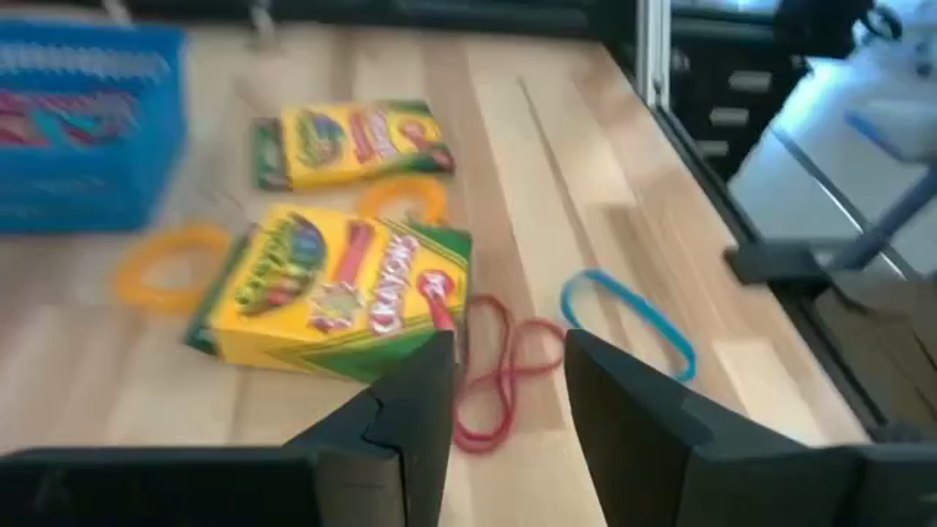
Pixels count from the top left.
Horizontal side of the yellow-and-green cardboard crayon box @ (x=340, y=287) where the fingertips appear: right
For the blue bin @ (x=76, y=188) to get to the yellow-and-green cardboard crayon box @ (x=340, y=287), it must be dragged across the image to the right.
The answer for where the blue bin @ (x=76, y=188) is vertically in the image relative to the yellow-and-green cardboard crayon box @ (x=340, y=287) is up.
